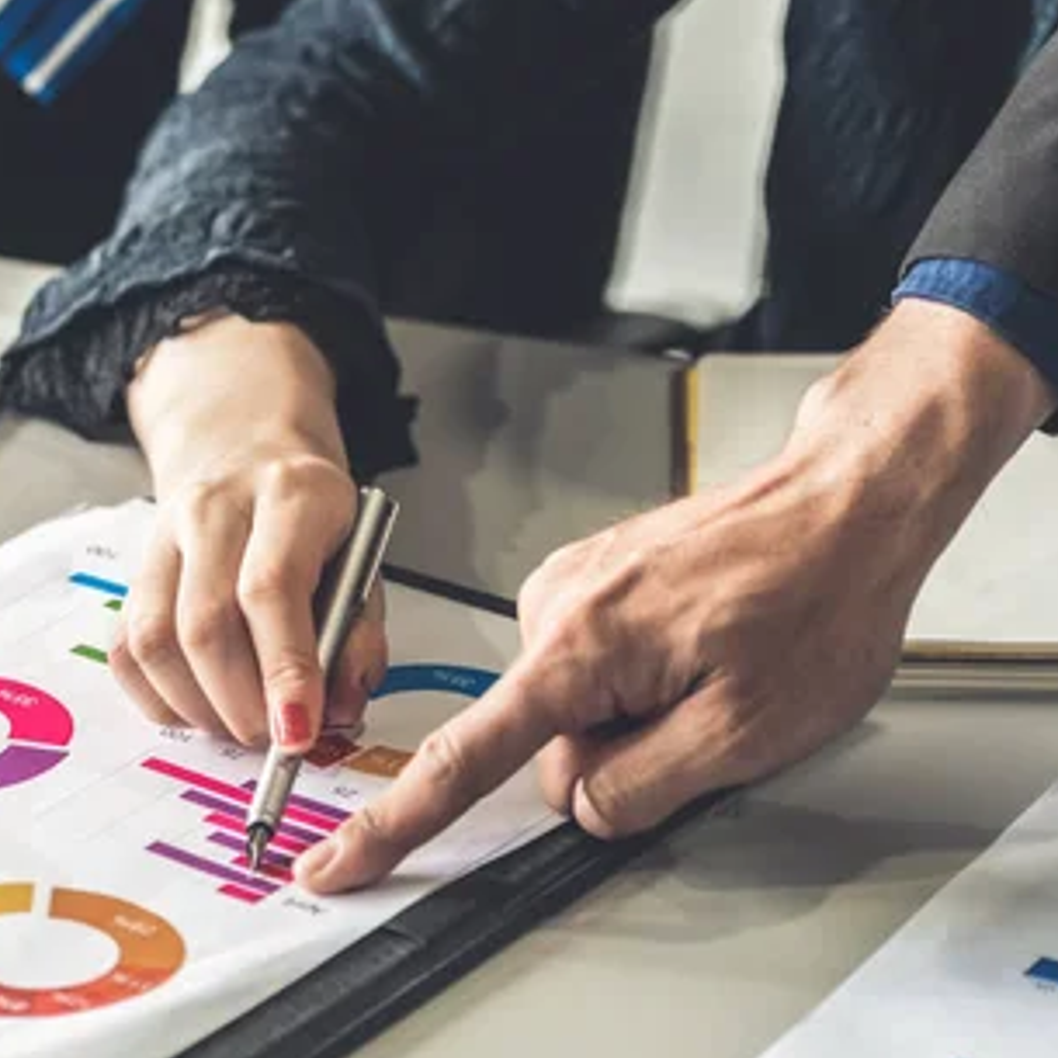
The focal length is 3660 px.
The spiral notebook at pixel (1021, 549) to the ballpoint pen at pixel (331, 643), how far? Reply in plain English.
The distance is about 0.26 metres.
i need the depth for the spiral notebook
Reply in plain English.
I'd say 1.25 metres.
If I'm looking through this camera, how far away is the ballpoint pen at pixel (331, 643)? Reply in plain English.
About 1.15 metres from the camera.
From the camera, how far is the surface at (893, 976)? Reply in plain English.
It's roughly 1.04 metres from the lens.
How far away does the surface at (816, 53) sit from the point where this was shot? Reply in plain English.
About 1.54 metres.
